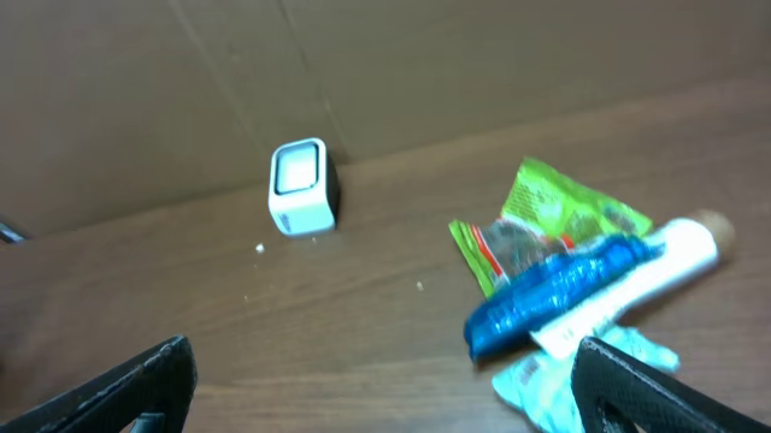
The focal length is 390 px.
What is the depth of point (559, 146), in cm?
56.5
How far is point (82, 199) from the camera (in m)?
0.788
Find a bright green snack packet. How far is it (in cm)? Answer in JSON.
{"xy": [558, 212], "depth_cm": 42.8}
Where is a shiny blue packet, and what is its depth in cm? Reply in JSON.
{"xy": [558, 282], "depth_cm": 35.1}
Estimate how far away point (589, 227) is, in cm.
39.8
